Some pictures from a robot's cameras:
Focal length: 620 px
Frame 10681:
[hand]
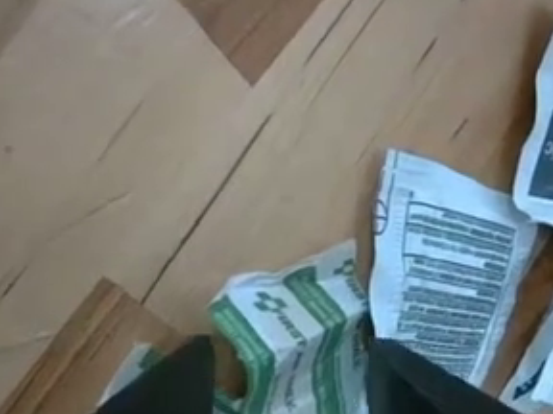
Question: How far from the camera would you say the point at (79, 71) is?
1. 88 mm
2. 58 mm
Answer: 1

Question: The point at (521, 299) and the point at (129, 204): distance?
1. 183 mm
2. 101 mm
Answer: 2

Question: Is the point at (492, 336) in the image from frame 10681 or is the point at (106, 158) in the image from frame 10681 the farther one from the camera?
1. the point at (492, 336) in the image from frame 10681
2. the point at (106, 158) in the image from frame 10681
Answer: 1

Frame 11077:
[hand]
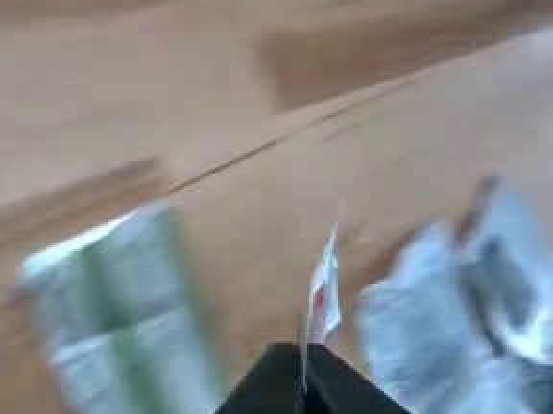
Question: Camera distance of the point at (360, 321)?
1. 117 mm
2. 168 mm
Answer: 2

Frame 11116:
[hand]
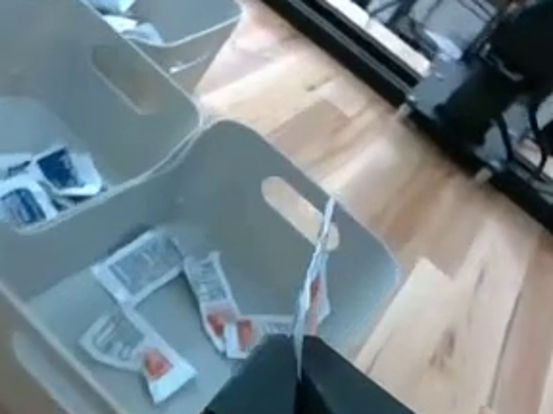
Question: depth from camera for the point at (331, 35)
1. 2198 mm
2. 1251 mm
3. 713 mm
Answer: 3

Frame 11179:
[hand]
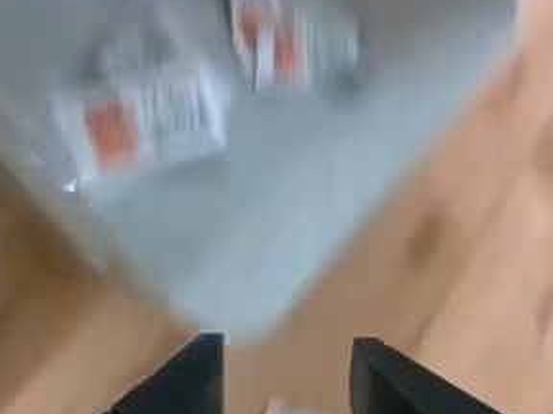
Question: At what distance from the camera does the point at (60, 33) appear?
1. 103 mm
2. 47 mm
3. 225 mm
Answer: 3

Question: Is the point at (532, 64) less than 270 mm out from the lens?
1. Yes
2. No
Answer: 2

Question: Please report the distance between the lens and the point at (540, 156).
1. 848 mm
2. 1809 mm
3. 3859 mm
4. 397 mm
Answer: 4

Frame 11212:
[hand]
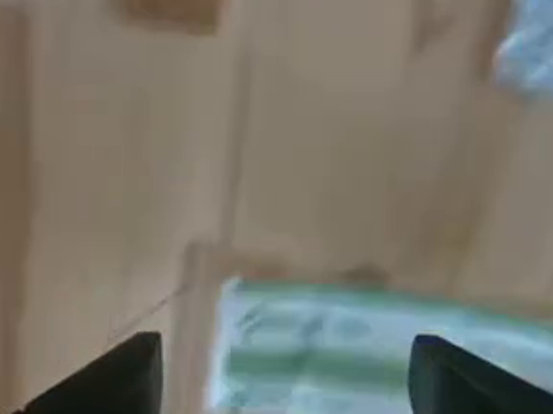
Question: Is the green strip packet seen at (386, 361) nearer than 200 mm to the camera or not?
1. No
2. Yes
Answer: 2

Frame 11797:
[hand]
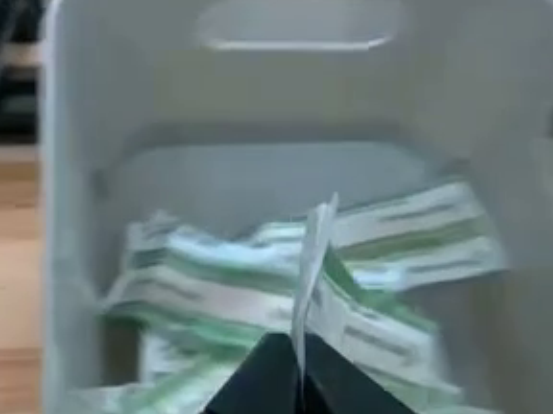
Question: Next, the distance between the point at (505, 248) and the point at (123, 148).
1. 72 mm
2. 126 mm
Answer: 2

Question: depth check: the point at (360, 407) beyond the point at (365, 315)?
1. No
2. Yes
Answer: 1

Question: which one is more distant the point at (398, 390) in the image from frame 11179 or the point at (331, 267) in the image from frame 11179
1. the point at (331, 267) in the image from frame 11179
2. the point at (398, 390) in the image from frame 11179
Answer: 1

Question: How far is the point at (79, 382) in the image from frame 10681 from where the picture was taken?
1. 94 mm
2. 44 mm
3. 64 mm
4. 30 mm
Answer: 1

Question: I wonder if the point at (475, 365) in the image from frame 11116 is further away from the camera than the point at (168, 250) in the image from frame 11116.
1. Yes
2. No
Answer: 1

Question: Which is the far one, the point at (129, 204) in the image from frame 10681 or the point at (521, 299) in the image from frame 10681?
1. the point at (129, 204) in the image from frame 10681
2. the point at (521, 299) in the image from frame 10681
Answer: 2

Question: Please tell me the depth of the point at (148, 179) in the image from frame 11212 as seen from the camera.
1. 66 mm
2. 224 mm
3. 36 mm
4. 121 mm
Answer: 4

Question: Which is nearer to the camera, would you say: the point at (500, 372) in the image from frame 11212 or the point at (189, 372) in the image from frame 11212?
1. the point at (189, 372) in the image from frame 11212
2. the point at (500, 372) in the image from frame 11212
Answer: 2

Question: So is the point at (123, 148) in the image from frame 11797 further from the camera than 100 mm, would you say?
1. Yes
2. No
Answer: 1

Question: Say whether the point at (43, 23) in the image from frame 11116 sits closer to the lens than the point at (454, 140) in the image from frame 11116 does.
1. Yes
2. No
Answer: 1

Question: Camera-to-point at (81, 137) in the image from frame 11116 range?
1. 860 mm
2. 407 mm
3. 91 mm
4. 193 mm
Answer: 2

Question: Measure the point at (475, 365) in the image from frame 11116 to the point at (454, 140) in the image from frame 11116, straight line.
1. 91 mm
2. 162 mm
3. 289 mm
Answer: 3

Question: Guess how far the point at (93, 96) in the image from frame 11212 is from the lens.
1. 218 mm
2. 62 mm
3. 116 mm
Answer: 3

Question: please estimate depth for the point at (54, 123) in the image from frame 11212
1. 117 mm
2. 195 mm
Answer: 1

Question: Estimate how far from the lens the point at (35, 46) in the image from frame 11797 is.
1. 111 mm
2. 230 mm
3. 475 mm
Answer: 2

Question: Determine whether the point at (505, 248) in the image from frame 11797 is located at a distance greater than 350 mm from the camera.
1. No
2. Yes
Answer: 1

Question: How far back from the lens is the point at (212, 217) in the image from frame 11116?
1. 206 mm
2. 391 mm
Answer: 2

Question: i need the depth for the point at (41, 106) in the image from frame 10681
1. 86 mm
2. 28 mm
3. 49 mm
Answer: 1

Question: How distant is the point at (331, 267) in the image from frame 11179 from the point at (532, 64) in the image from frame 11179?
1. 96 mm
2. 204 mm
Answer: 2

